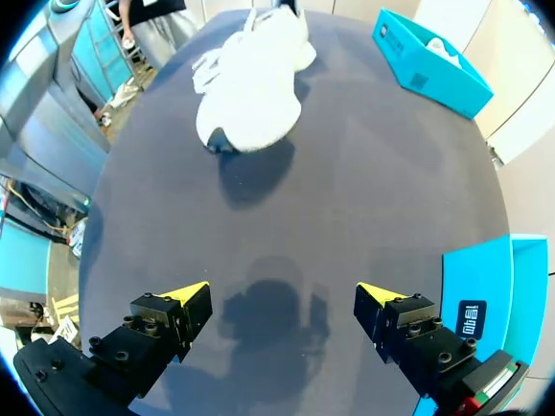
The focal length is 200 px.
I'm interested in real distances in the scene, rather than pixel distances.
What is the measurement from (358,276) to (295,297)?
87mm

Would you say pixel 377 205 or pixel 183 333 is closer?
pixel 183 333

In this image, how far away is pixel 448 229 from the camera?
257mm

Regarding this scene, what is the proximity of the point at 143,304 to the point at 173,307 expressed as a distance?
15mm

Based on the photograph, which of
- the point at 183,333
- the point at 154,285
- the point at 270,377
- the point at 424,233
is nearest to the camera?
the point at 183,333

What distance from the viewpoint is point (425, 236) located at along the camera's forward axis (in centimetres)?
25.4

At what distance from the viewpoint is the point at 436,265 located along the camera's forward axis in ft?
0.78

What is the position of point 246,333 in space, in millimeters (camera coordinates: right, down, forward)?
(-40, 156, 216)

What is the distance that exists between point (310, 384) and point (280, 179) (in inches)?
11.54

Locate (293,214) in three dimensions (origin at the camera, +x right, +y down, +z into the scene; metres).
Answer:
(0.022, 0.008, 0.266)

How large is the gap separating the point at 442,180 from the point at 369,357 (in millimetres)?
331

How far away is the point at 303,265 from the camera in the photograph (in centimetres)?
24.5

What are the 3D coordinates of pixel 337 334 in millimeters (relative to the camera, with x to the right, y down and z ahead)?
(77, 162, 215)

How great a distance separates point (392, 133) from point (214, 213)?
33.9 centimetres

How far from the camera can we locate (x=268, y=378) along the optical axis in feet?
0.64

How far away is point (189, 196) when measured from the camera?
275 millimetres

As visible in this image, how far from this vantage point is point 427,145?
1.025ft

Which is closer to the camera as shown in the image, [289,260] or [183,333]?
[183,333]

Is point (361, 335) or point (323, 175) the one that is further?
point (323, 175)

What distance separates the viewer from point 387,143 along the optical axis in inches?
12.12

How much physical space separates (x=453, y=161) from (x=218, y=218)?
47.7 cm

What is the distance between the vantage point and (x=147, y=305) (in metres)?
0.07

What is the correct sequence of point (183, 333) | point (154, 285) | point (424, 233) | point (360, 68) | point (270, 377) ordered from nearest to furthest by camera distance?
point (183, 333), point (270, 377), point (154, 285), point (424, 233), point (360, 68)
